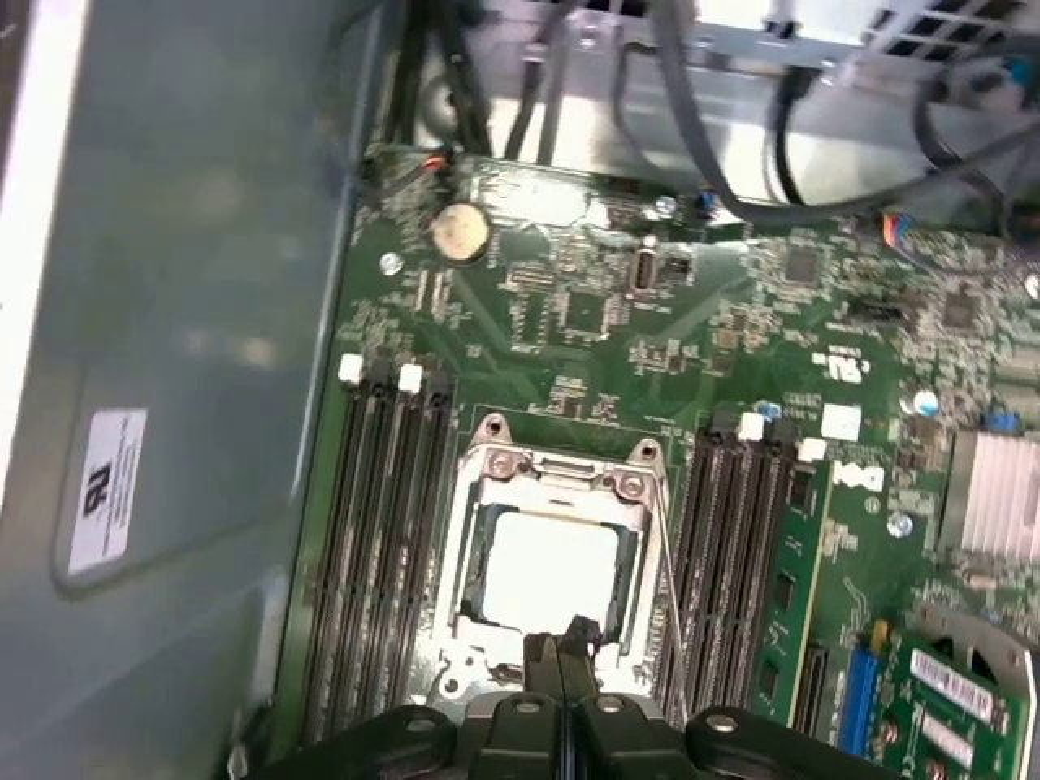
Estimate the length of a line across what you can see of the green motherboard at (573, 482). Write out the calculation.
True size ≈ 22.8 cm
Edges: (316, 446), (944, 536)
Size in pixels = √((944 - 316)² + (536 - 446)²) = 634 px
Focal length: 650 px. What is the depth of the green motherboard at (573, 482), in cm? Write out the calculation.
Depth = focal length · true size / size in pixels = 650 · 22.8 / 634 = 23.4 cm
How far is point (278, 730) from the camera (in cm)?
23.2
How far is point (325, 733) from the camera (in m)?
0.23
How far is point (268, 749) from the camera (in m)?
0.23
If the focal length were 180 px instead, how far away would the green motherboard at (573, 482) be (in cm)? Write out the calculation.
Depth = focal length · true size / size in pixels = 180 · 22.8 / 634 = 6.5 cm
